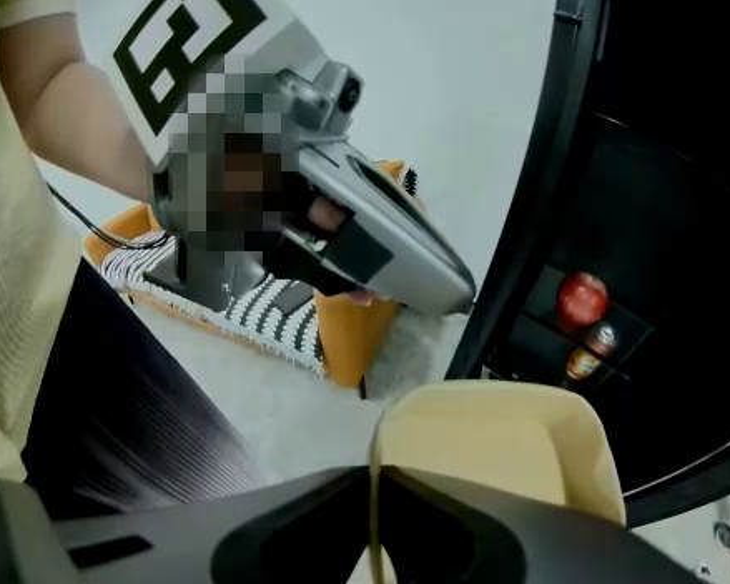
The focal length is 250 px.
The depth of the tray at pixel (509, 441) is thirteen centimetres.
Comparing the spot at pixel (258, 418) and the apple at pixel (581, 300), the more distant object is the spot at pixel (258, 418).
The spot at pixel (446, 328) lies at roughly one hundred eleven centimetres from the camera.
